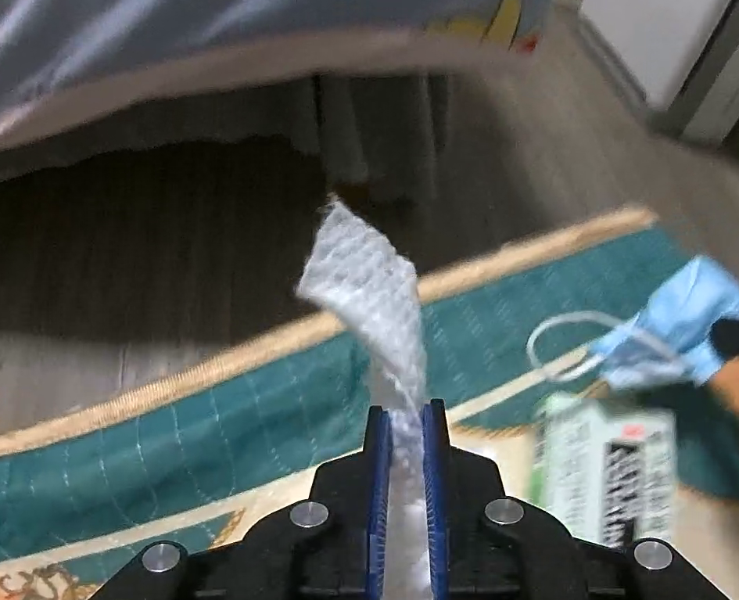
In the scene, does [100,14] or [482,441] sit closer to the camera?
[482,441]

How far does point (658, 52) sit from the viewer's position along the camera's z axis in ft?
2.17

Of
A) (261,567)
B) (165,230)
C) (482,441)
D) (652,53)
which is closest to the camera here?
(261,567)

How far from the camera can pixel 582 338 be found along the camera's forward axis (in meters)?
0.24

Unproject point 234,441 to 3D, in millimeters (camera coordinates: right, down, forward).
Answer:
(-58, 60, 194)

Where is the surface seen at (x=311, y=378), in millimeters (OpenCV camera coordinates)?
(-26, 35, 213)

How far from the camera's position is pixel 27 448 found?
178mm

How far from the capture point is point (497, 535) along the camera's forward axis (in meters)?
0.07

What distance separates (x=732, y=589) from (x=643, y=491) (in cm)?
10.1

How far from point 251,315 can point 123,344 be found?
0.14 meters

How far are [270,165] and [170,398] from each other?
0.45 meters

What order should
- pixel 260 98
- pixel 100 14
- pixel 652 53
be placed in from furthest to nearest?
pixel 652 53
pixel 260 98
pixel 100 14

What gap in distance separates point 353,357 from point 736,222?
0.79 m

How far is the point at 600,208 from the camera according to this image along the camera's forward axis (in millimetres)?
619

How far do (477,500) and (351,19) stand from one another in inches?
10.28

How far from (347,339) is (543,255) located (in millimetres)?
124

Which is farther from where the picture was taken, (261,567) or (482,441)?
(482,441)

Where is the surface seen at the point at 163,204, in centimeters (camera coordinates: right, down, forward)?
(-25.7, -11.7, 55.2)

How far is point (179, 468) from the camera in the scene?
185 mm

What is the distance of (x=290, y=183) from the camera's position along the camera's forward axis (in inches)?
23.02

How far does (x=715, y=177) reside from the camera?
2.318 ft

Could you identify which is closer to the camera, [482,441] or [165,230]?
[482,441]

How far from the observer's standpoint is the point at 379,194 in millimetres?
537
